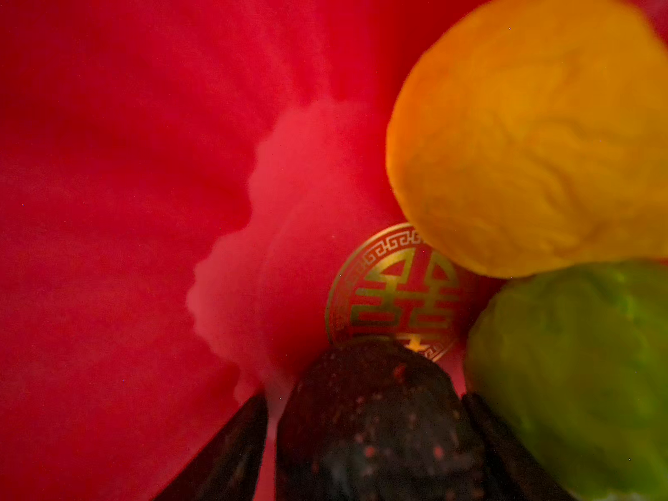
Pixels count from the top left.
[request] On the image's horizontal axis, does the small yellow pear-shaped fruit near (567, 152) fall left or right of the dark avocado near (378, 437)?
[reply] right
[request] In relation to the small yellow pear-shaped fruit near (567, 152), is the gold emblem right or left in the image?
[reply] left
[request] Ignoring horizontal offset, is the dark avocado down or up from the gold emblem in the frame?
[reply] down
[request] Seen from the camera, does the gold emblem have to move closer or farther to get over to the small yellow pear-shaped fruit near (567, 152)?
[reply] closer
